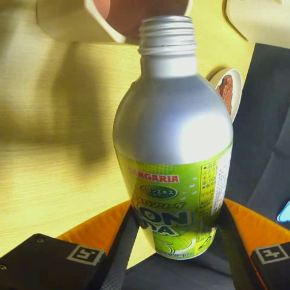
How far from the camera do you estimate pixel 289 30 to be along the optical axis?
250mm

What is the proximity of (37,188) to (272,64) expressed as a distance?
2.492 ft

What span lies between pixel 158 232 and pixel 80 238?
52 millimetres

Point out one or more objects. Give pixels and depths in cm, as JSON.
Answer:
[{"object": "cream toaster", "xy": [268, 14], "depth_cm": 24.5}, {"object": "silver aluminium bottle", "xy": [174, 129], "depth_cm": 7.9}, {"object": "small round coaster", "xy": [227, 91], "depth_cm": 45.4}]

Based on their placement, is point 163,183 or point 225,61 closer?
point 163,183

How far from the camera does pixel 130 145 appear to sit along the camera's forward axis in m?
0.088

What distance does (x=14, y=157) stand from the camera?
8.04 inches

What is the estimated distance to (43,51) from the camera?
0.170m

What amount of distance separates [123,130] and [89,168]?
0.223m

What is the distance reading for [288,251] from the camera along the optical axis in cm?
6.0

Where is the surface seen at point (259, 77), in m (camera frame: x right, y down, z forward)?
(0.394, -0.268, 0.567)

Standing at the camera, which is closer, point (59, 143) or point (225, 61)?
point (59, 143)

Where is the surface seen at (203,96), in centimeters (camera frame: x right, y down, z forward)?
(2.5, -2.4, 8.1)

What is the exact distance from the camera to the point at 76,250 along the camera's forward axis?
80mm

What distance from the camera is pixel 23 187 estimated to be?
0.746ft

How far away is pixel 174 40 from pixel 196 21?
304mm

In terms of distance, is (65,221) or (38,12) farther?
(65,221)

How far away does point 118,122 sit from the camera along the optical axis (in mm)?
94
